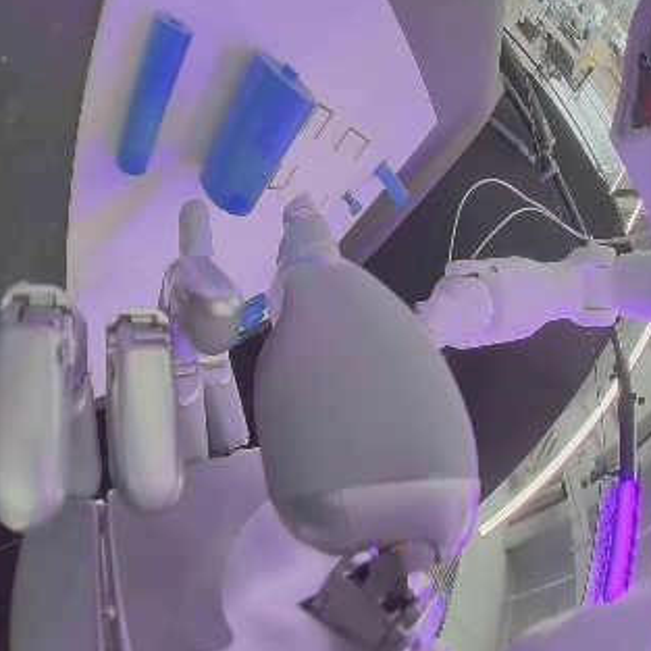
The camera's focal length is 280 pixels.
I need the actual distance from point (213, 159) to the thick cylinder at (258, 134), not the on-screen one.
1: 1.7 in
2: 1.0 in

2

Pick the nearer of the thick cylinder at (258, 134) and point (263, 219).
1: point (263, 219)
2: the thick cylinder at (258, 134)

2

Please report the distance between the lens and point (117, 175).
1: 7.6 in
2: 3.6 in

2

